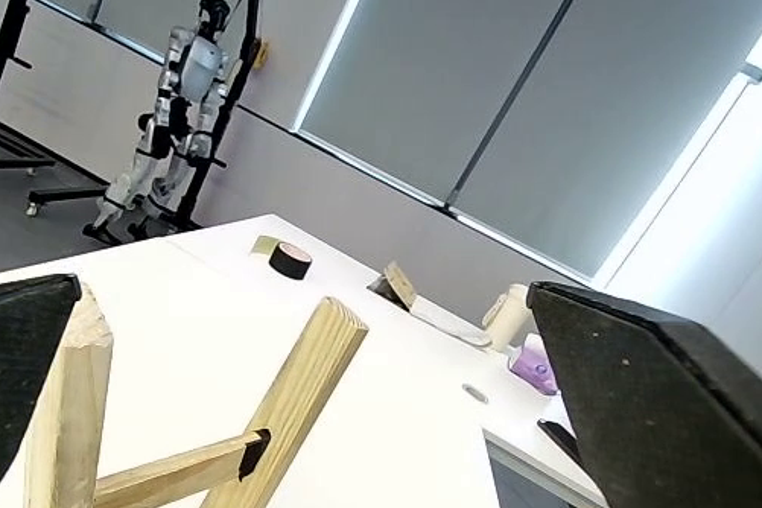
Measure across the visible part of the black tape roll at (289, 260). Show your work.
Real size ≈ 8.8 cm
Opposite edges: (272, 252), (308, 270)
Size in the image = sqrt((308 - 272)^2 + (270 - 252)^2) = 40 px
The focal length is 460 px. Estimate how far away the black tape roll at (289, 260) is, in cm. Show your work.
Distance from the camera = focal length * real size / size in the image = 460 * 8.8 / 40 = 101.2 cm
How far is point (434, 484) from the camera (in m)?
0.594
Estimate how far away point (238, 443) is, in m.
0.224
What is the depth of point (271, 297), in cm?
87.6
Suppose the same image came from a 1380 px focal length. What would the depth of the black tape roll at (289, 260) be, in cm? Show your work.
Distance from the camera = focal length * real size / size in the image = 1380 * 8.8 / 40 = 303.6 cm
